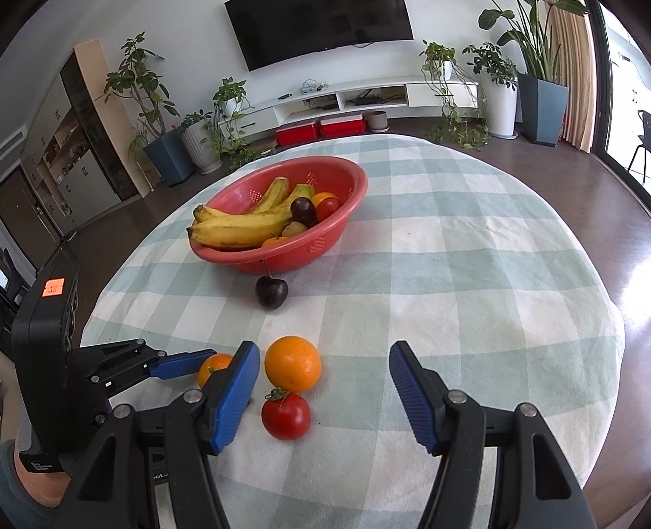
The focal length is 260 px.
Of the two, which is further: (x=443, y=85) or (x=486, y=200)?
(x=443, y=85)

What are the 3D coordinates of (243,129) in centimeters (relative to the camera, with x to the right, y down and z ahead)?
(-66.2, -110.8, 184.2)

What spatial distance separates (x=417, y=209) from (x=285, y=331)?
0.197 metres

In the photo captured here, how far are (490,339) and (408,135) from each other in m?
1.897

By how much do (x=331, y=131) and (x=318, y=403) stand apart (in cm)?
211.2

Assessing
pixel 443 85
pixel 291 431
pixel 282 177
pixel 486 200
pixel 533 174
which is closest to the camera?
pixel 291 431

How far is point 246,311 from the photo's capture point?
23.2 centimetres

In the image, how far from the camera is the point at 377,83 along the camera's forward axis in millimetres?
1494

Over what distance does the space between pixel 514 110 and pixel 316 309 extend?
2142 mm

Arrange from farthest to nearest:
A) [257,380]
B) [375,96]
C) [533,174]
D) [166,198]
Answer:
[166,198]
[375,96]
[533,174]
[257,380]

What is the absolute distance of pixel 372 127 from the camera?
6.011 ft

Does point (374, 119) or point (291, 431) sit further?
point (374, 119)

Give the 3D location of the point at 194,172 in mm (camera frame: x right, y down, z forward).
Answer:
(-1327, -959, 2317)

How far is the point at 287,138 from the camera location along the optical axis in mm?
2011

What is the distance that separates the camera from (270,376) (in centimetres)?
15.6

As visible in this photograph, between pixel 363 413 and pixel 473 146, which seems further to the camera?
pixel 473 146

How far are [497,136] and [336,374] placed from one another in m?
2.118

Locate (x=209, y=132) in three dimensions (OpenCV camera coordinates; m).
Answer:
(-0.995, -1.161, 1.901)

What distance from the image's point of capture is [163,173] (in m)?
2.150

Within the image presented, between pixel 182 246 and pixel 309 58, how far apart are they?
2.089 metres

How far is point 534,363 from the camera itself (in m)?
0.130

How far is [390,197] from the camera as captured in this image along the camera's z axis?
30.9 centimetres

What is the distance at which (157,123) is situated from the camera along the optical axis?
194.1 centimetres
